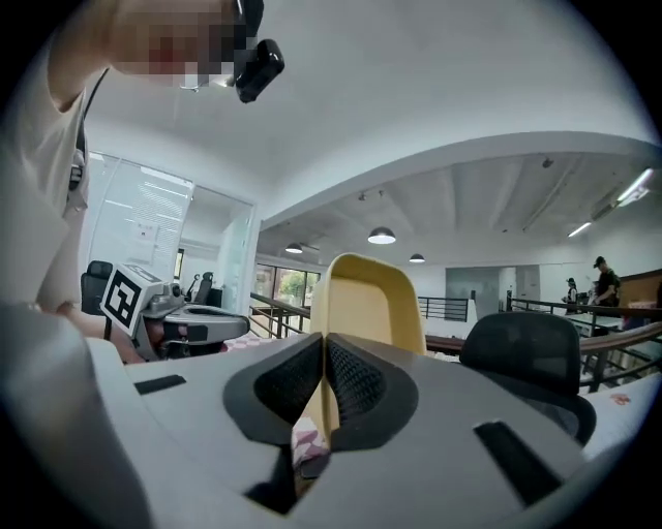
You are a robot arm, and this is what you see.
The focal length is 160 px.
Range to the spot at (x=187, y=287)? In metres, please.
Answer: 3.60
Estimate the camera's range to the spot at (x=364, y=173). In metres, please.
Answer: 1.14
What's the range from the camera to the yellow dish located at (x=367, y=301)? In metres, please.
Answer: 0.17
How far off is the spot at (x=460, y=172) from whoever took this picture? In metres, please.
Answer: 2.36
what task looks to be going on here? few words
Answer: Gripping and lifting a yellow container
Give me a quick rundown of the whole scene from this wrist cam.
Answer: Fisheye view from a gripper in a bright, white-walled indoor space with hanging lamps, railings and office chairs. The jaws are around a yellow container held up in front of the camera. A person stands at the left beside another device with a black-and-white marker on it, and a couple of people are in the background at right.
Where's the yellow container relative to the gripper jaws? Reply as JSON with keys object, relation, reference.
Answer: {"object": "yellow container", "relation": "between", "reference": "gripper jaws"}
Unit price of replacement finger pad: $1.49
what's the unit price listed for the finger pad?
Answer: $1.49
